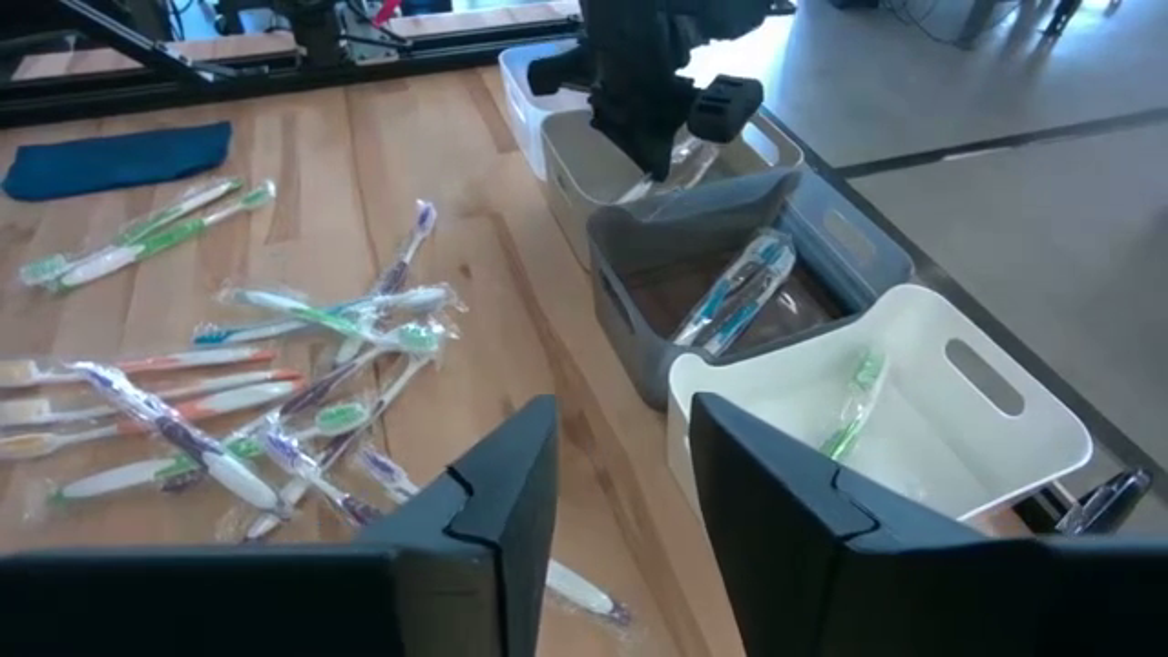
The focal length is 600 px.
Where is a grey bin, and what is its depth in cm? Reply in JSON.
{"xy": [667, 238], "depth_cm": 46.9}
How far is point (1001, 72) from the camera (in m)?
2.573
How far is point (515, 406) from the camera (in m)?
0.410
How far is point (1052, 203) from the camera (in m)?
1.943
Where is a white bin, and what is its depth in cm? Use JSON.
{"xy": [962, 455], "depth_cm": 37.9}
